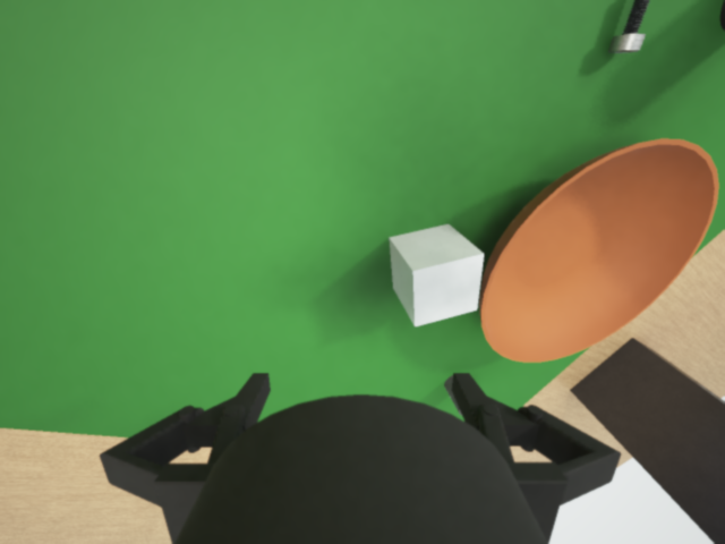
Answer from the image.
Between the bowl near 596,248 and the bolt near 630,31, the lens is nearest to the bolt.
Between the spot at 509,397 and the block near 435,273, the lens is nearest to the block near 435,273.
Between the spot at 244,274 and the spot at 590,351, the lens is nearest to the spot at 244,274.
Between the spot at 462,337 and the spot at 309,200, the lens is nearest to the spot at 309,200.
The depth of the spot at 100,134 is 15 cm.
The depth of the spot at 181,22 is 13 cm.
